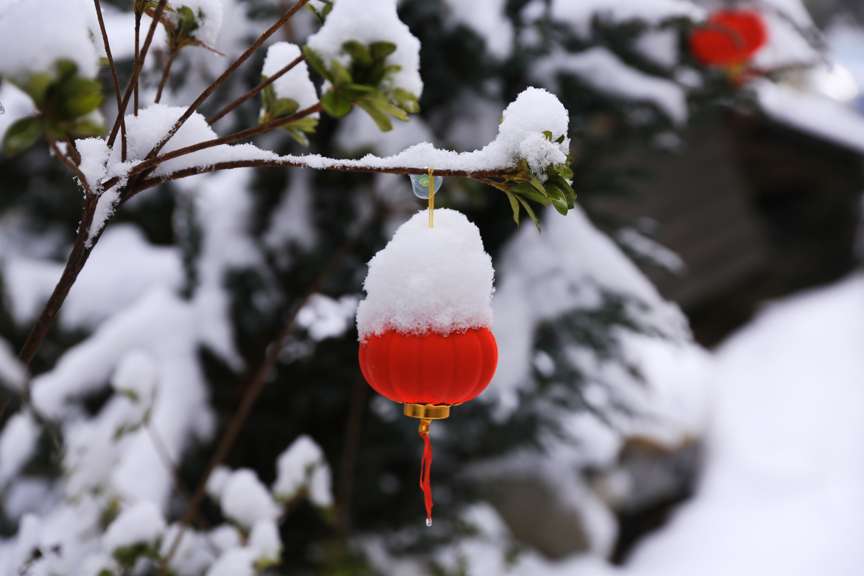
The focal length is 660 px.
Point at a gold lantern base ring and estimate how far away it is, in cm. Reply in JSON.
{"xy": [427, 414], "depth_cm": 29.5}
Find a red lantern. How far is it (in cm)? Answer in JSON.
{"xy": [428, 377], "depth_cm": 27.8}
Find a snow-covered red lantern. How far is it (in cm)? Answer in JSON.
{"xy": [429, 320], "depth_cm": 27.5}
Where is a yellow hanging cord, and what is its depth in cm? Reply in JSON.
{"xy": [431, 196], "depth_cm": 27.0}
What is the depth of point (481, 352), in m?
0.29
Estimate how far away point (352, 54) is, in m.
0.21
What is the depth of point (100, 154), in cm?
23.4
